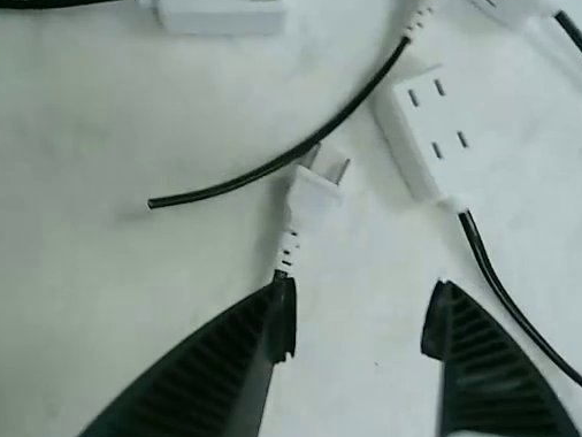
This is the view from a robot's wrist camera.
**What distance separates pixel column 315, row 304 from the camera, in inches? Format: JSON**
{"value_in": 8.0}

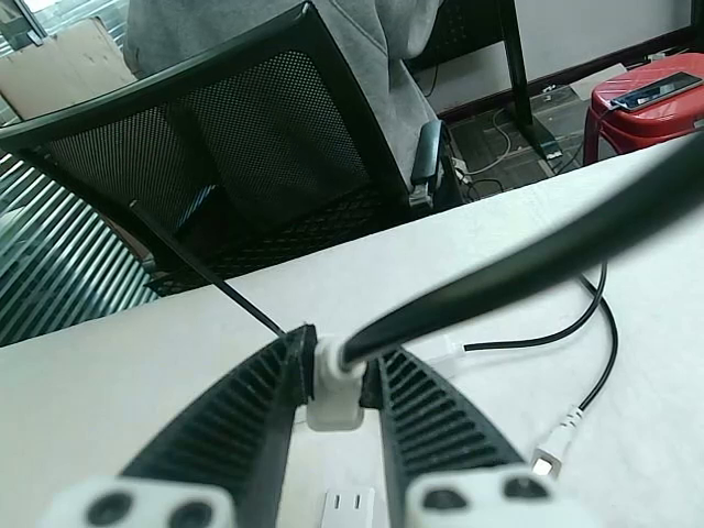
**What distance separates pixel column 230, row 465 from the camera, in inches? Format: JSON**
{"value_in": 3.3}

